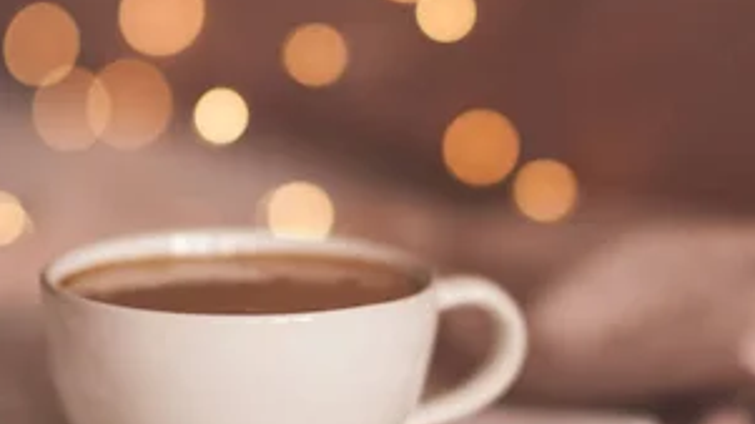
### Work out whether the point at (563, 3) or the cup handle is the more distant one.
The point at (563, 3).

### What is the distance between the cup handle seen at (492, 365) and the white ceramic cup seen at (257, 377), measured point to point? No need to be exact.
9 cm.

### Measure the cup rim seen at (221, 249) to the point at (257, 372), straight line. No need to be exact.
9 cm.

### How much distance separates the camera from the white ceramic cup? No need to be exact.
61 cm.

### Which of the point at (673, 262) and the point at (257, 372) is the camera farther from?
The point at (673, 262).

### Estimate the camera's range to the cup rim seen at (221, 249). No need to be exact.
69 cm.

### Could you estimate how far the point at (3, 405) is from the camera? No need to be exact.
70 cm.

